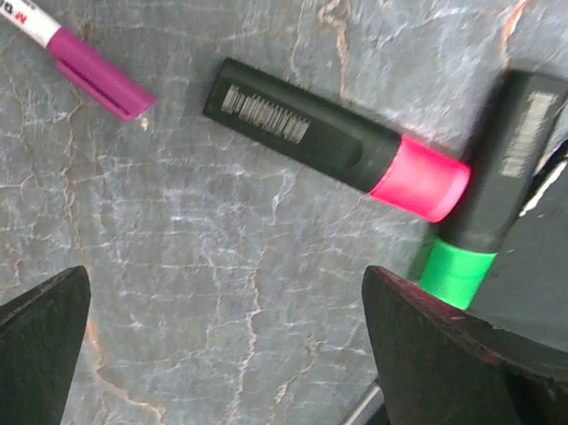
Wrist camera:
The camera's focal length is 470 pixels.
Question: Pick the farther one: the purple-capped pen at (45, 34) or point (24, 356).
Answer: The more distant is the purple-capped pen at (45, 34).

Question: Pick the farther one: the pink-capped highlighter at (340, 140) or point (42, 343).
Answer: The more distant is the pink-capped highlighter at (340, 140).

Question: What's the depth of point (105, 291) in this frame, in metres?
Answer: Looks like 0.225 m.

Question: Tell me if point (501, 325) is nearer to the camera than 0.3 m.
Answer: Yes

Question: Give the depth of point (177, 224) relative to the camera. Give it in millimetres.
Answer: About 210 mm from the camera.

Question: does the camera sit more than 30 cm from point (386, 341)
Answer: No

